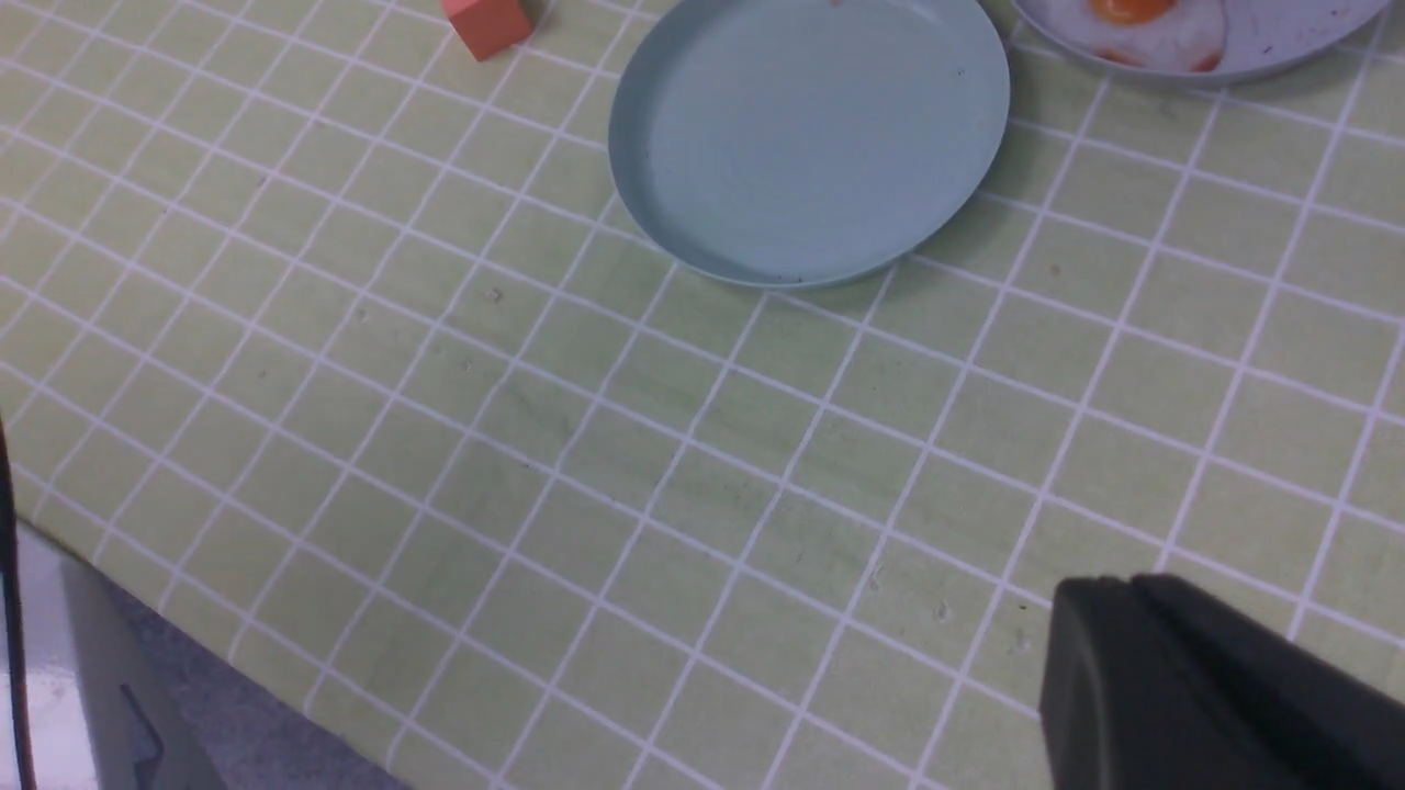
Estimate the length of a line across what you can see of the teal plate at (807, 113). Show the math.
Actual span ~ 18.5 cm
Edges: (608, 143), (999, 143)
Apparent span = 999 - 608 = 391 px
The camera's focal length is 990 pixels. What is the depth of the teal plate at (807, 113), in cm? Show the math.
Distance = focal length * actual span / apparent span = 990 * 18.5 / 391 = 46.8 cm
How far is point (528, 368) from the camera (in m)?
0.476
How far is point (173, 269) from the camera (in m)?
0.556
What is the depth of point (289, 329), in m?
0.520
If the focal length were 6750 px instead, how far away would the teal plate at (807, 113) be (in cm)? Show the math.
Distance = focal length * actual span / apparent span = 6750 * 18.5 / 391 = 319.4 cm
